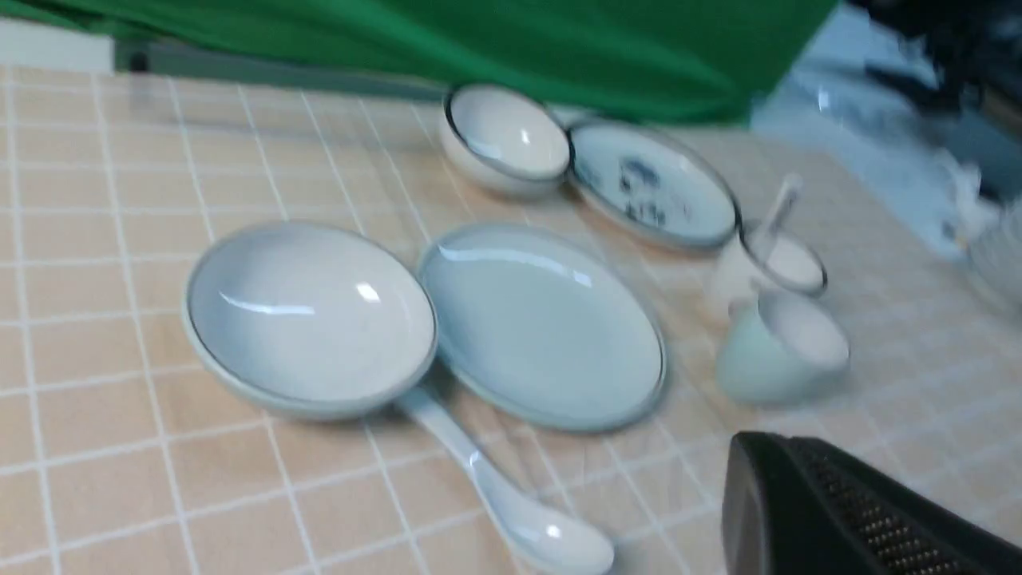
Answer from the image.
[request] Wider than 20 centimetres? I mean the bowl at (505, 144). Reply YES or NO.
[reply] NO.
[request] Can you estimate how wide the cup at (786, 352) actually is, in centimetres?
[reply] About 9.1 centimetres.
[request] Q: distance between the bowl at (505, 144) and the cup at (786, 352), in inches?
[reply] About 10.7 inches.
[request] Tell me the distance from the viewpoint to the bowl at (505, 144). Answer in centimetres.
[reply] About 58.7 centimetres.
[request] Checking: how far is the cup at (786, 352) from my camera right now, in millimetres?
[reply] About 464 millimetres.
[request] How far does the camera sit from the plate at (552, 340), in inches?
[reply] About 18.7 inches.
